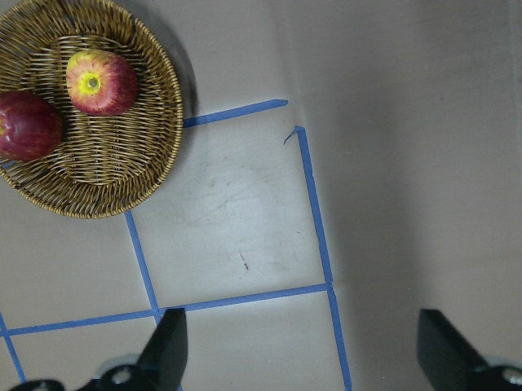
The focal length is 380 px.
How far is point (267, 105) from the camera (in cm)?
44.1
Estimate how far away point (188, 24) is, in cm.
43.1
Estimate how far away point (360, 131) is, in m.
0.44
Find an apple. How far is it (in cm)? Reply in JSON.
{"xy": [102, 81], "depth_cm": 38.6}
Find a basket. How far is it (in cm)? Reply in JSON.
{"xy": [111, 160], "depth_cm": 46.8}
